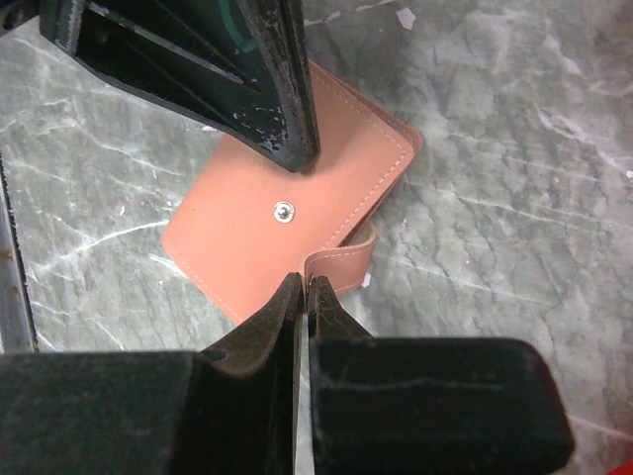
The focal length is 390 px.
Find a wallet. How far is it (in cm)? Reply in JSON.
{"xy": [253, 222], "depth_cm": 16.1}
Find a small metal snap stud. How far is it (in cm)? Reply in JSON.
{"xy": [284, 210], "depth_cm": 15.7}
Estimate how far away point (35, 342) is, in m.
0.256
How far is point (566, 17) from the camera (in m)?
0.142
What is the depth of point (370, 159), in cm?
14.6
